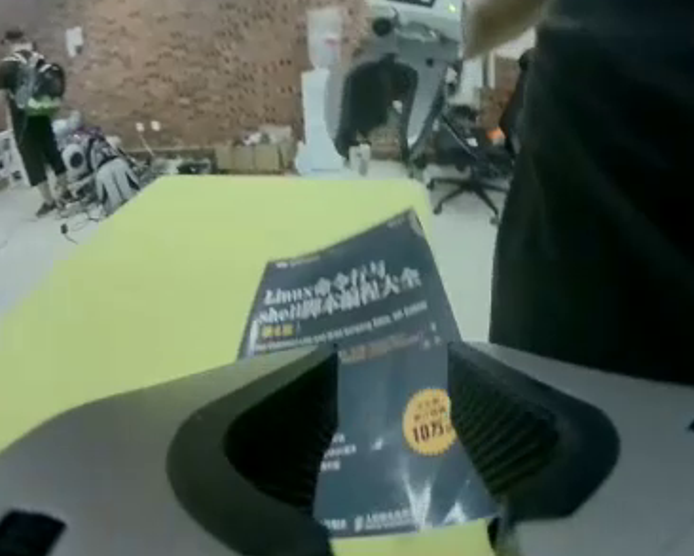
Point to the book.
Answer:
(349, 281)

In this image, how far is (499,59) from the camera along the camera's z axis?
1.40 meters

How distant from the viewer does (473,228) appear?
66.82 inches

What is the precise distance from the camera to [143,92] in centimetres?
240.5

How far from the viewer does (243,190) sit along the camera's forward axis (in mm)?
556

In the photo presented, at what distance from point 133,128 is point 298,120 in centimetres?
208.2

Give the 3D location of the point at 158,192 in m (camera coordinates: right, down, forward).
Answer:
(-0.423, -0.166, 0.574)

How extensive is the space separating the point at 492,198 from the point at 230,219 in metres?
1.85

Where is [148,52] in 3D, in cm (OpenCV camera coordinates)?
(-214.9, -210.8, 210.1)

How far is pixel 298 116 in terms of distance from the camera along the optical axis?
2.41m

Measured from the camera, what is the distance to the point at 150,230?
0.48 meters

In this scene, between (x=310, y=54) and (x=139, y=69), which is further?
(x=139, y=69)

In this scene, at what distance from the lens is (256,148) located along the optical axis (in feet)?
7.03

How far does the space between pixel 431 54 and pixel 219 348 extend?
0.36 meters

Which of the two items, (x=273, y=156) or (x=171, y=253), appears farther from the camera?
(x=273, y=156)

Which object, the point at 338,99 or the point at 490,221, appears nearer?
the point at 338,99

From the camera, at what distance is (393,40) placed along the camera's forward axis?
0.600 feet

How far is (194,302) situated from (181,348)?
67 millimetres
